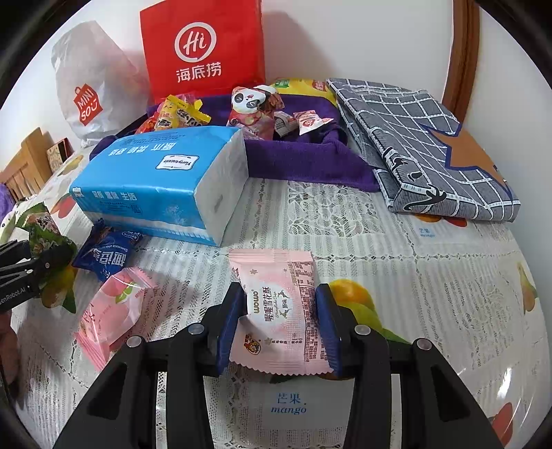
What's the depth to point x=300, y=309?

About 10.3 cm

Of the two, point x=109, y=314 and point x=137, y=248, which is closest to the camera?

Point x=109, y=314

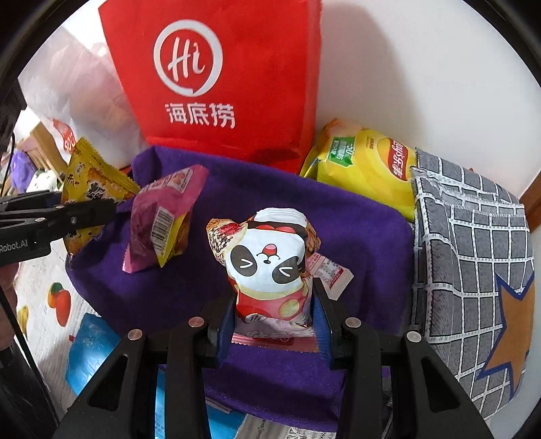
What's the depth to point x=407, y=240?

About 16.9 cm

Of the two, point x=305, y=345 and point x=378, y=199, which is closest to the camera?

Point x=305, y=345

